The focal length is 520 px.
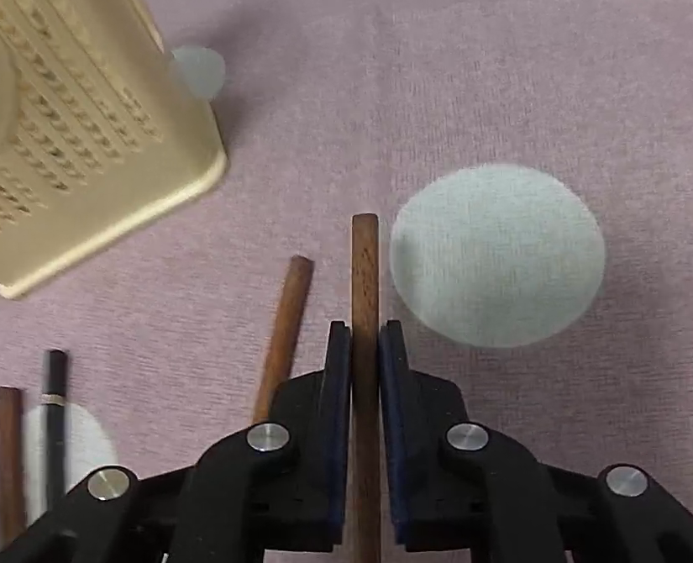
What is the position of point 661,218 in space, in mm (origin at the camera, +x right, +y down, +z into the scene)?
(107, -18, 151)

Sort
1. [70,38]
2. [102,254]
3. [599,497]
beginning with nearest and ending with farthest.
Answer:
[599,497]
[70,38]
[102,254]

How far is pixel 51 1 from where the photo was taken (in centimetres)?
11.7

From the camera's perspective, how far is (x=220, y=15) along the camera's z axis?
274 mm

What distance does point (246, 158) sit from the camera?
211 millimetres

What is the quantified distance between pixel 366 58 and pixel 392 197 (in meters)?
0.08

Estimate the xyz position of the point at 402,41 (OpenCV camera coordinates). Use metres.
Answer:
(0.026, -0.111, 0.221)

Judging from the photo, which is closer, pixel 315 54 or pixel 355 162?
pixel 355 162

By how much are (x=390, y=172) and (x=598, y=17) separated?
132 millimetres

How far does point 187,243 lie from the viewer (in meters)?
0.20

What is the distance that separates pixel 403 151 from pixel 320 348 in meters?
0.08

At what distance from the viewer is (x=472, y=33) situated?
0.698 ft

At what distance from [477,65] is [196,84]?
142 mm

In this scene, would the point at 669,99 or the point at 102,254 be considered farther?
the point at 102,254

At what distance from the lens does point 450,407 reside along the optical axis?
0.09 m

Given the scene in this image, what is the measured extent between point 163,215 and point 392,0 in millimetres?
158

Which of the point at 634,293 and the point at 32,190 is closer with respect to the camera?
the point at 634,293

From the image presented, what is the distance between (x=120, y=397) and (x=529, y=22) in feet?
0.78

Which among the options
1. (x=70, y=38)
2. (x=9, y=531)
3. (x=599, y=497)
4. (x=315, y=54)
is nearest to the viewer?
(x=599, y=497)

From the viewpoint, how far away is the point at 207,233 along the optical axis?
0.650 feet

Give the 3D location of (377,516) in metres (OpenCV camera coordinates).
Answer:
(0.007, 0.061, 0.123)

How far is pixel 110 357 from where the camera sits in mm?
183

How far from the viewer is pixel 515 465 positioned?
69mm
